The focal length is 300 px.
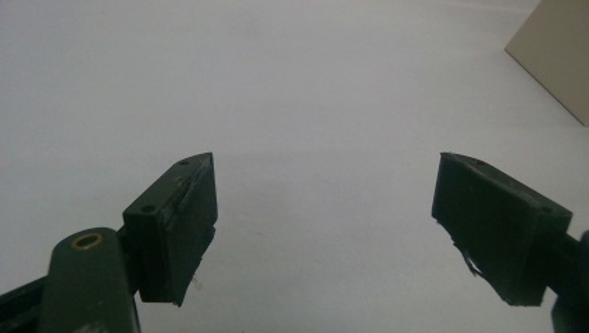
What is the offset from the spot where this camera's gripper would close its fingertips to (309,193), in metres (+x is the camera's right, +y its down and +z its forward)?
(-0.001, 0.014, 0.065)

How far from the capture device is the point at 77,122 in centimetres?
17.9

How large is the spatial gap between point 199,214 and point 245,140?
4.49 inches

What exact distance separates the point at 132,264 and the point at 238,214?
0.310 ft

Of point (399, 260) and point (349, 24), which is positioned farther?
point (349, 24)

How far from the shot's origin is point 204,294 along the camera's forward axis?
132 mm

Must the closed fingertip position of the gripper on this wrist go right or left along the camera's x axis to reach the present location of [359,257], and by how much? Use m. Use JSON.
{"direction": "right", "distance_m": 0.024}

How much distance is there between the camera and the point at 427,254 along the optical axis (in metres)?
0.165

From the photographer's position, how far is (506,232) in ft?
0.236

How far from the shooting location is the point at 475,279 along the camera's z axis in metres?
0.161

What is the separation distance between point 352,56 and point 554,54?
0.202 meters

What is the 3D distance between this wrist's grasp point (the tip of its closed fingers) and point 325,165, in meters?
0.081

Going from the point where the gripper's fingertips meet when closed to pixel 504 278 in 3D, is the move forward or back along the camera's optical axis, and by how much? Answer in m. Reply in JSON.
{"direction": "back", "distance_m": 0.039}

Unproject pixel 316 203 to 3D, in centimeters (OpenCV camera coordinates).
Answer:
(1.2, 2.1, 17.3)

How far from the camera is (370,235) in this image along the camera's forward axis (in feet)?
0.547

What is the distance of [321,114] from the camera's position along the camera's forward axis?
0.733ft

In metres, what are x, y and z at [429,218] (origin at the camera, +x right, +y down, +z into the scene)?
(0.081, 0.031, 0.181)

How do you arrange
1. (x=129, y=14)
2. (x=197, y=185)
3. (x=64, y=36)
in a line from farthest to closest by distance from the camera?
(x=129, y=14), (x=64, y=36), (x=197, y=185)

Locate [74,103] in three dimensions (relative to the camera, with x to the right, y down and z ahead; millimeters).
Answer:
(-138, -40, 187)

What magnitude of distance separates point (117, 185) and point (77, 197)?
0.018 m

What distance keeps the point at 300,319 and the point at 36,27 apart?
0.281m

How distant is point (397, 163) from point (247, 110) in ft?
0.361

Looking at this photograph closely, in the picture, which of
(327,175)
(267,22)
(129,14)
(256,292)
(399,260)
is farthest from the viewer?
(267,22)

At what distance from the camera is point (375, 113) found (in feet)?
0.774

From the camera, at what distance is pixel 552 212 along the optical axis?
0.064 metres

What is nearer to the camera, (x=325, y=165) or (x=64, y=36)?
(x=325, y=165)

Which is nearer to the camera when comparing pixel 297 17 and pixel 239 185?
pixel 239 185
